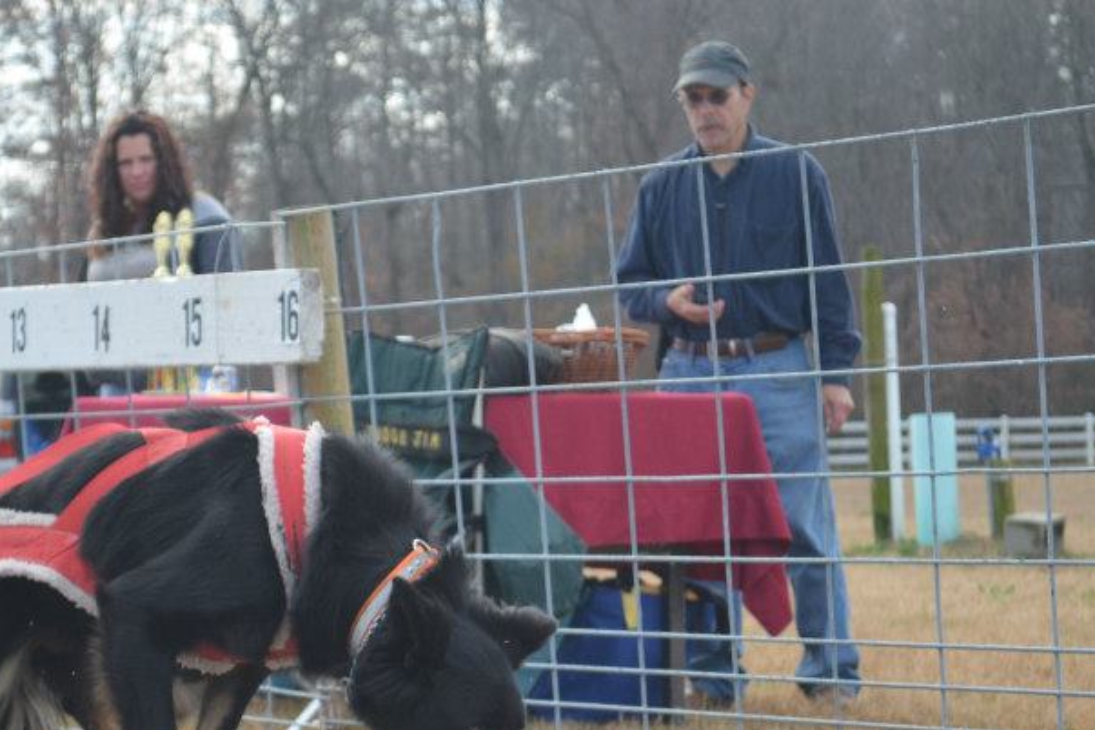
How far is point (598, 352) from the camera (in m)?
5.984
